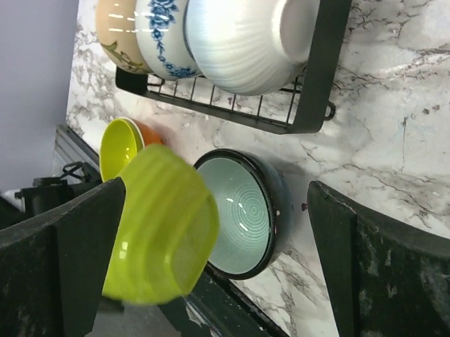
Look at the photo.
<question>With respect to the gripper, is the white bowl seen at (251,15) located on the left or on the right?</question>
<answer>Aligning the TCP with the white bowl seen at (251,15) requires a shift to the right.</answer>
<question>What left-right shift would put the TCP in line with the beige-patterned bowl seen at (117,0)?</question>
<answer>I need to move sideways to line up with the beige-patterned bowl seen at (117,0), and the move is 4.2 in left.</answer>
<question>Looking at this frame, how far are the fingertips from the dark bowl seen at (229,172)?</question>
<answer>Straight-line range from the fingertips to the dark bowl seen at (229,172): 6.0 in.</answer>
<question>What's the approach distance from the fingertips to the beige-patterned bowl seen at (117,0)?</question>
<answer>Projected onto the approach axis, the distance from the fingertips to the beige-patterned bowl seen at (117,0) comes to 9.8 in.</answer>
